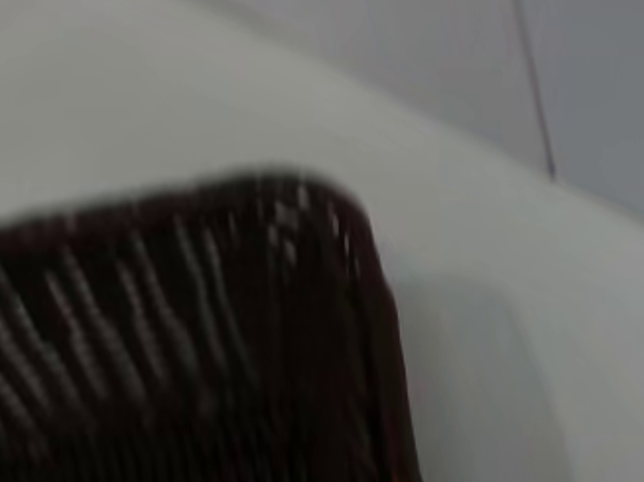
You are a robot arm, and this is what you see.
<question>Tell me how far into the scene the surface at (253,219) sits, measured from the camera.</question>
<answer>465 mm.</answer>
<question>i need the depth for the surface at (164,361)</question>
<answer>505 mm.</answer>
<question>distance from the surface at (268,376) to the surface at (221,447)?</question>
<answer>36 mm.</answer>
<question>Give the depth of the surface at (211,209) relative to the camera.</question>
<answer>460 mm.</answer>
<question>What's the distance to the surface at (233,187) from the camera position?</question>
<answer>460 mm.</answer>
<question>Camera distance of the surface at (227,404)?</question>
<answer>505 mm.</answer>
